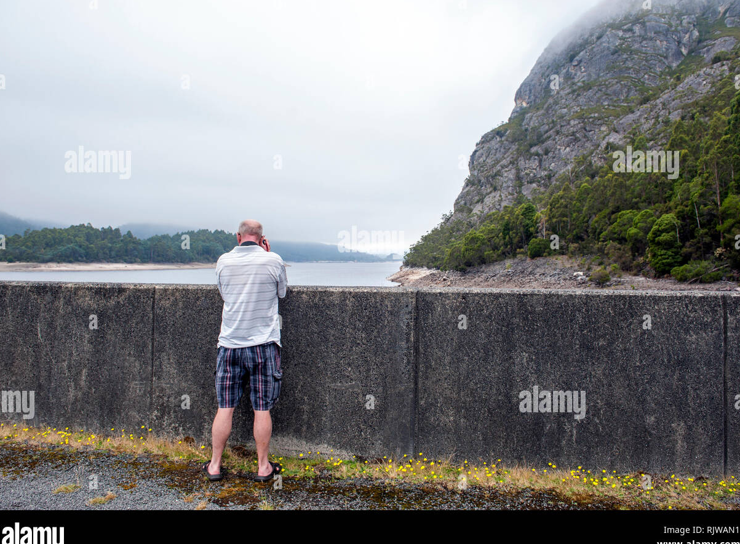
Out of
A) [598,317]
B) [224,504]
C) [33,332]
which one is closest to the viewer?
[224,504]

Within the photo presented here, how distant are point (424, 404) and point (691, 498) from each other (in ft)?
6.84

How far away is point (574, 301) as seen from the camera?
3518 mm

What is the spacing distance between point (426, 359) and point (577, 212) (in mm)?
86350

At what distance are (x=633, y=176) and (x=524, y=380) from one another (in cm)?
8571

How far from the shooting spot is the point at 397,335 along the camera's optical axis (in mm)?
3662

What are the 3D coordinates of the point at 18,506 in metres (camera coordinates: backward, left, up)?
(-2.84, 2.42, -1.62)

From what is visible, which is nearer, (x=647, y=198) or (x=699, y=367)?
(x=699, y=367)

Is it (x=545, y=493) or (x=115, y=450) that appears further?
(x=115, y=450)

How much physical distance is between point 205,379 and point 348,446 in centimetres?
149

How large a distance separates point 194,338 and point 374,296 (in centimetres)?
177

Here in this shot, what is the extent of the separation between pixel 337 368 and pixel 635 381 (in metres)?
2.53

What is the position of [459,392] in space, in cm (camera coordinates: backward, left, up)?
(-358, -78, -105)

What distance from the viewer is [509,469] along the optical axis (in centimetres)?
347

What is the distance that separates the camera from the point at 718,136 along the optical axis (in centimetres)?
5658

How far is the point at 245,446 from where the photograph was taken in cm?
381

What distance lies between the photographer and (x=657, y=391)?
3.41 m

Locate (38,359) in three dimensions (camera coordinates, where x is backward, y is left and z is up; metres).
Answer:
(-4.16, 3.34, -0.89)

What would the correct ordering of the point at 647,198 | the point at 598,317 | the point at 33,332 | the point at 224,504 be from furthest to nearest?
1. the point at 647,198
2. the point at 33,332
3. the point at 598,317
4. the point at 224,504

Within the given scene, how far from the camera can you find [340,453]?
3667mm

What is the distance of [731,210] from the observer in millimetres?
46439

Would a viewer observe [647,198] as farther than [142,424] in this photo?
Yes

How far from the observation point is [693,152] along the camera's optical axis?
212ft
